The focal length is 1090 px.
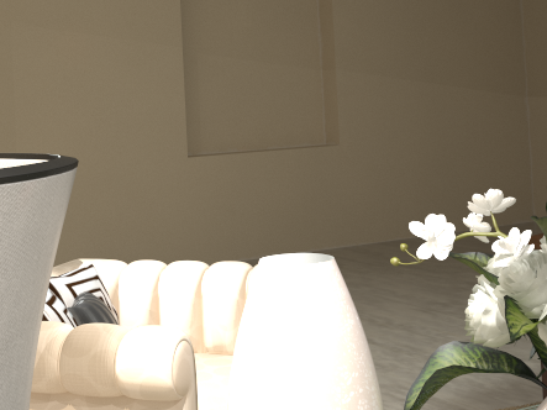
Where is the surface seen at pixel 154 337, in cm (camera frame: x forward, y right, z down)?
(199, -21, 23)

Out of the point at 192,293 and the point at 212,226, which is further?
the point at 212,226

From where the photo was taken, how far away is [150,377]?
1969 mm

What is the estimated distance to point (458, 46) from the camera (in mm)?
7070

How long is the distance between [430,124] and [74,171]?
6.39 meters

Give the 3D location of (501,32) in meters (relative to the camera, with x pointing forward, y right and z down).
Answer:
(7.26, 1.51, -1.14)

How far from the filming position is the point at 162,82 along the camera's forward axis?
5.96 m

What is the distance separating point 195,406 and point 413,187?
16.4 feet

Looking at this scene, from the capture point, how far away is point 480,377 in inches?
147

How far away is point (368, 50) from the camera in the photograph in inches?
264

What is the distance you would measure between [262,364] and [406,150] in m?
5.25

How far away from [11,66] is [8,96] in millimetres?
160

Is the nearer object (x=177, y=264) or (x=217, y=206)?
(x=177, y=264)

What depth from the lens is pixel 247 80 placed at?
6.42 metres

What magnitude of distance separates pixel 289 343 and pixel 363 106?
5.06 m

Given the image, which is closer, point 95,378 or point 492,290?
point 492,290

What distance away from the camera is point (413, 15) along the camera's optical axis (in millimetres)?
6862

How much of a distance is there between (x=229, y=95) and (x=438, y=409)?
130 inches

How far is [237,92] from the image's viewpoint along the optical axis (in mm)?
6389

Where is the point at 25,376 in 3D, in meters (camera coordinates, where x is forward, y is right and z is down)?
(0.73, -0.16, 0.11)

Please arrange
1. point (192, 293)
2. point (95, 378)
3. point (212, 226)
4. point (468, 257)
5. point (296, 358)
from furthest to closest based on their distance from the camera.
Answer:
1. point (212, 226)
2. point (192, 293)
3. point (95, 378)
4. point (468, 257)
5. point (296, 358)

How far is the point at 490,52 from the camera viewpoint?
7.22 meters

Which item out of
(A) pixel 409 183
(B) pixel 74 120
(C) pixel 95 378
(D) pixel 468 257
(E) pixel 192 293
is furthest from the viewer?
(A) pixel 409 183
